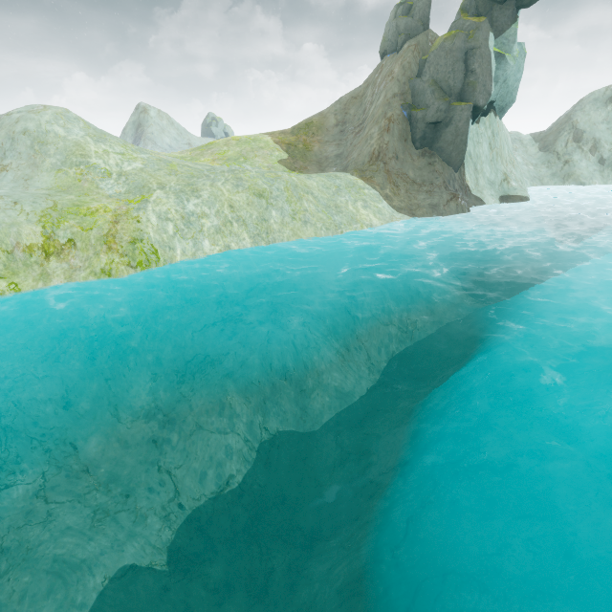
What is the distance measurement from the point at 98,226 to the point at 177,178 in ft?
20.1

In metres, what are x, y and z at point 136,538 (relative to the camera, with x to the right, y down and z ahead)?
(-5.33, 7.31, 9.60)

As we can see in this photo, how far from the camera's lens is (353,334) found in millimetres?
16891

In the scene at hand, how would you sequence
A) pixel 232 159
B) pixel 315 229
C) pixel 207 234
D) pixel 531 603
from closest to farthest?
pixel 531 603 → pixel 207 234 → pixel 315 229 → pixel 232 159

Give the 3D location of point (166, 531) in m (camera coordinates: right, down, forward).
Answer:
(-4.71, 7.63, 10.37)

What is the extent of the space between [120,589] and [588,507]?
1157 centimetres

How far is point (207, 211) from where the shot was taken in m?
17.6

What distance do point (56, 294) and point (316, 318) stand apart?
11.6 meters

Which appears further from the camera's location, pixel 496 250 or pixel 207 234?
pixel 496 250

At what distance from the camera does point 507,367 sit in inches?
374

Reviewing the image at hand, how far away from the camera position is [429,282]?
2059 centimetres

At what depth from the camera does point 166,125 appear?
5938cm

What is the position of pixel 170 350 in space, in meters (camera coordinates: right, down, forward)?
(-5.91, 1.94, 13.37)

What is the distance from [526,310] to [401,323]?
21.4 feet

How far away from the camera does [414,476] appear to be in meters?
7.94

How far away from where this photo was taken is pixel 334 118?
34.2 meters

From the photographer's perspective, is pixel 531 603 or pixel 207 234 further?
pixel 207 234

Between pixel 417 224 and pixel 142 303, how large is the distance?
20.2m

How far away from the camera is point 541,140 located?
4719cm

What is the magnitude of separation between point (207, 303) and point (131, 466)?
7.39 metres

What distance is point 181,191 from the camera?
17.7 m

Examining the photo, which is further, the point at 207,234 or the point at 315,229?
the point at 315,229

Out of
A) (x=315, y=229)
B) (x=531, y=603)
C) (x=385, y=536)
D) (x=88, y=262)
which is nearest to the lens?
(x=531, y=603)
